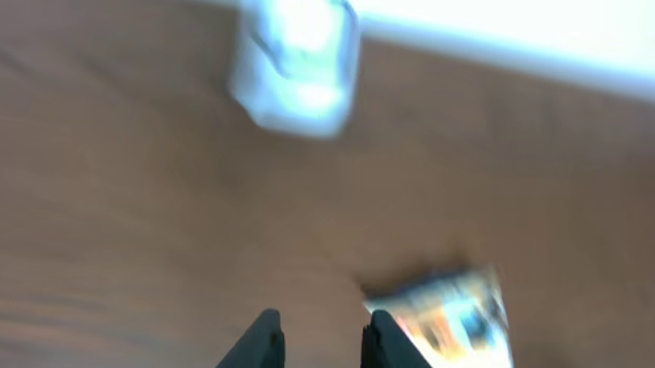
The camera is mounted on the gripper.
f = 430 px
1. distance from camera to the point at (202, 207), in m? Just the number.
0.369
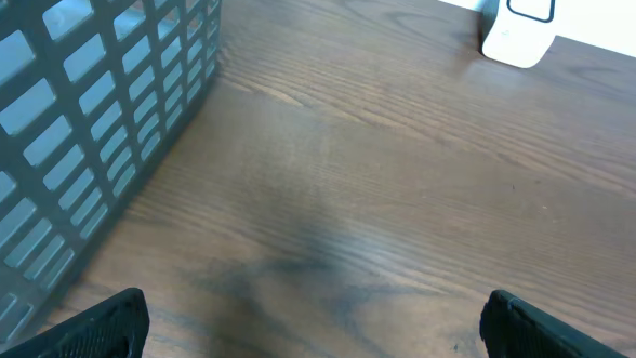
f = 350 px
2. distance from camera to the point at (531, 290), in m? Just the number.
0.329
